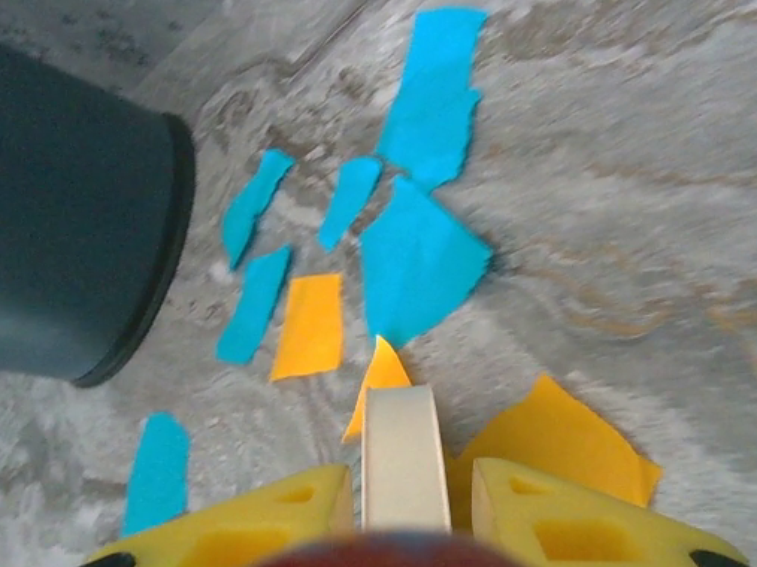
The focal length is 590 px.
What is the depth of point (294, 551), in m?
0.065
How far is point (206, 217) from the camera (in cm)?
39.2
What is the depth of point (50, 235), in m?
0.351
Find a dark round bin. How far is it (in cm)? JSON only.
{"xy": [60, 185], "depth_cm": 35.6}
